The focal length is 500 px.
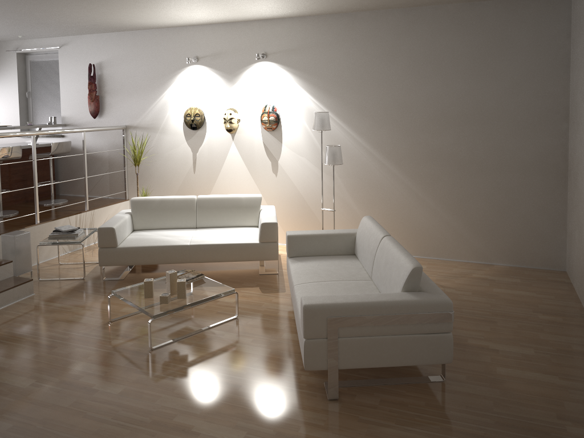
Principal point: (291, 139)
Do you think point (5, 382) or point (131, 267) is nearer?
point (5, 382)

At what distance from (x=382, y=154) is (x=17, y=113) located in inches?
224

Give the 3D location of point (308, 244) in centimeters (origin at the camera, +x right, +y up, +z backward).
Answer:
(15, -95, -448)

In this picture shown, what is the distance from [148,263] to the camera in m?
4.93

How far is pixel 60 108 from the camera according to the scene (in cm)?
761

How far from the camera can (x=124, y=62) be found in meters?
6.95

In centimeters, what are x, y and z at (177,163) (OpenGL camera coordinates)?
(-154, -33, -674)

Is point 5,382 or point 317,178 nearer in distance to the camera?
point 5,382

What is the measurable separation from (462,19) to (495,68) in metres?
0.63

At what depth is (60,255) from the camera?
593cm

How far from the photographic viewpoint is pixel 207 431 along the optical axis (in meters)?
2.67

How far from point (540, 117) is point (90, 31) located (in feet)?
18.9

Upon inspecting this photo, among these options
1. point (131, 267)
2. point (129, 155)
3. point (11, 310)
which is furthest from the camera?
point (129, 155)

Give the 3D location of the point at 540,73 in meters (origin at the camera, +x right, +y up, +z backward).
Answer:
(2.54, 0.67, -5.09)

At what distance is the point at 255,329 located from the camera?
389 centimetres

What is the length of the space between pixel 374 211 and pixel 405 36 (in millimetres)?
2022

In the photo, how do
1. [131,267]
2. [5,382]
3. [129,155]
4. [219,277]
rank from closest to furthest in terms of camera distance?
[5,382] < [219,277] < [131,267] < [129,155]

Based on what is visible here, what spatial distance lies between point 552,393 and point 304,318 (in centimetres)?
156

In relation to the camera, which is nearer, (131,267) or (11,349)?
(11,349)

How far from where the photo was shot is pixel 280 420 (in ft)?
9.06

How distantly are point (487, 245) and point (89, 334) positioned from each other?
399 centimetres

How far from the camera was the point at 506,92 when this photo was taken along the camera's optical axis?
5.22m

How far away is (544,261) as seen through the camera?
5.19 m
